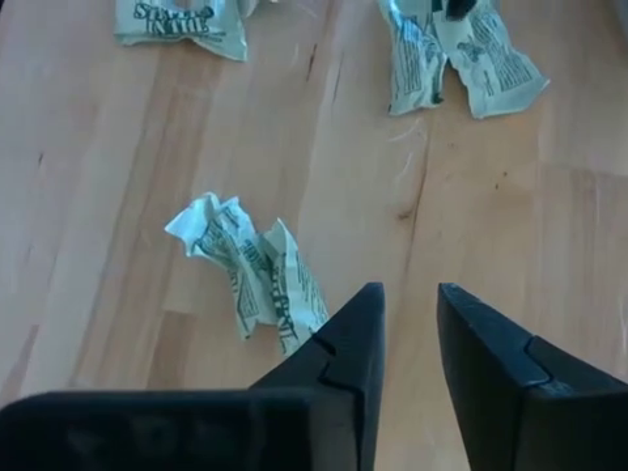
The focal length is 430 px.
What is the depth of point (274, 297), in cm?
14.9
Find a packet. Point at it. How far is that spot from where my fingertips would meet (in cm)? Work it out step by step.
Where the fingertips would meet: pixel (420, 307), depth ≈ 10.9 cm
Packet: pixel (151, 21), depth ≈ 16.7 cm
Forward = object depth - fingertip depth = 16.7 - 10.9 = 5.8 cm
Right of the fingertips ≈ -10.1 cm
Down from the fingertips ≈ -10.3 cm
Straight-line distance = sqrt(forward^2 + right^2 + down^2) = sqrt(5.8^2 + (-10.1)^2 + (-10.3)^2) = 15.5 cm
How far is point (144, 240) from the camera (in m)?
0.162
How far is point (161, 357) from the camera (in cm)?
15.5
